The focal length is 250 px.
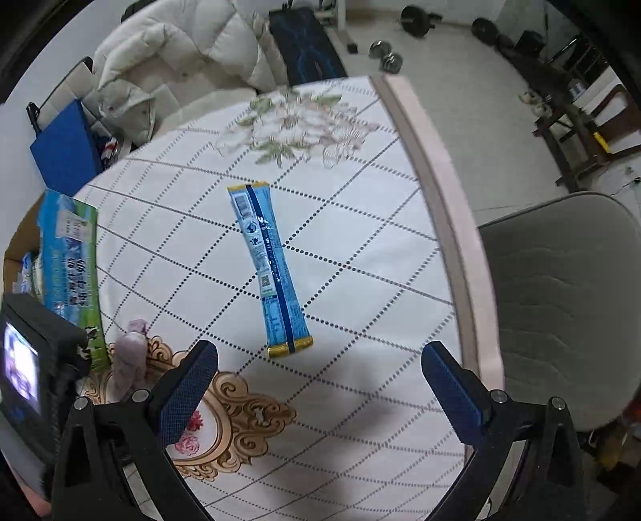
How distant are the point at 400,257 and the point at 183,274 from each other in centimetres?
23.4

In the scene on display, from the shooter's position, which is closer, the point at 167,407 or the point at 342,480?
the point at 167,407

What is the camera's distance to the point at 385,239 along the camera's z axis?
0.238 m

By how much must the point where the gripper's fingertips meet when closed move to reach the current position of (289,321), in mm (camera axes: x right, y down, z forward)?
(-29, 10, 99)

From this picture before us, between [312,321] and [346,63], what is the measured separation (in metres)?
1.534

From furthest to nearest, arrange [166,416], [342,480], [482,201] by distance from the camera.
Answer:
[482,201], [342,480], [166,416]

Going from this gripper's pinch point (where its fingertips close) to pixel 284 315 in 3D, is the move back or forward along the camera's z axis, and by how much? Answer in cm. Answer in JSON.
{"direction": "forward", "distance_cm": 9.9}

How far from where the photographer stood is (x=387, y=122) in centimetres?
25.0

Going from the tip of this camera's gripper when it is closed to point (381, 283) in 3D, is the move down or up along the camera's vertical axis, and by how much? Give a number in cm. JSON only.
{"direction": "up", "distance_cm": 2.5}

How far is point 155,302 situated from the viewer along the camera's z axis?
0.812 ft

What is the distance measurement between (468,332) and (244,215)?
261mm

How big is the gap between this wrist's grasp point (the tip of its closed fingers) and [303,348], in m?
0.112

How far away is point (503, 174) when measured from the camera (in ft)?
3.056

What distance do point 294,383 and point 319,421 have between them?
0.169ft

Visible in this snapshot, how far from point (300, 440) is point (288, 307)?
0.150m

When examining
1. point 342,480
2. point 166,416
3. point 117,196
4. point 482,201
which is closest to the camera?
point 166,416

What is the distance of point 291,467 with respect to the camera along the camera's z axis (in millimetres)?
219

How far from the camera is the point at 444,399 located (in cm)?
8.1

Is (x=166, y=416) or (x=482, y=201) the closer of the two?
(x=166, y=416)

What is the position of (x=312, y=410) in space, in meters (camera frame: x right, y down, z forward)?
(-0.007, 0.142, 0.226)

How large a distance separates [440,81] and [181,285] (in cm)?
164.7

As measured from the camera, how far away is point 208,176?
0.257 m

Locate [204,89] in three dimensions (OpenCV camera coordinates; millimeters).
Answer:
(-383, -607, 587)

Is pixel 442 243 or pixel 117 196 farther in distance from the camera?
pixel 117 196

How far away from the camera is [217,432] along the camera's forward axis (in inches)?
8.99

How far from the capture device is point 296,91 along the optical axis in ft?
0.858

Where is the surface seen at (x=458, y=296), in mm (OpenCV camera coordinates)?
(144, 25, 227)
